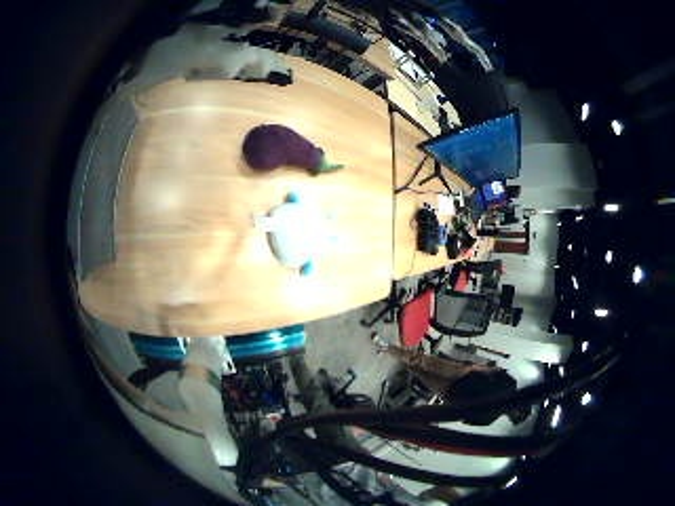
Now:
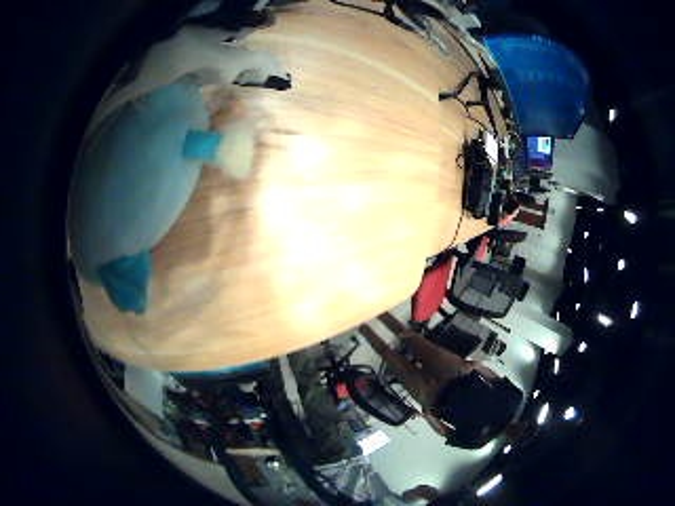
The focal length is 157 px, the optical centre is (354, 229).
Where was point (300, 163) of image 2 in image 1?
[341, 239]
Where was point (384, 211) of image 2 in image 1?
[367, 254]
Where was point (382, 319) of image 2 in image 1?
[374, 353]
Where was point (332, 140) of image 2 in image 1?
[350, 231]
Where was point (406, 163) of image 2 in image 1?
[375, 234]
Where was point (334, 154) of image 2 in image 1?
[350, 235]
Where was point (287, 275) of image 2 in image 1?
[335, 275]
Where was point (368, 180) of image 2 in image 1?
[361, 243]
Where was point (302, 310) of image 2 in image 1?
[337, 292]
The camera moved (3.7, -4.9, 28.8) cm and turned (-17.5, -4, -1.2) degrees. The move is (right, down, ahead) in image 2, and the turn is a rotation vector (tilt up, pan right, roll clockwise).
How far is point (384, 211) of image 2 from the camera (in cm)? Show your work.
Same point in image 1: (367, 254)
Lens distortion: small
Without the rotation = (367, 254) rotated by (17.5, 4, 1.2) degrees = (378, 206)
Disparity in x = 378 − 384 = -6 px, too small to triangulate
Depth by eye ≈ 17.3 cm
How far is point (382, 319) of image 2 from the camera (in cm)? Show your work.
Same point in image 1: (374, 353)
Lens distortion: too large to triangulate
Depth by eye ≈ 121.0 cm
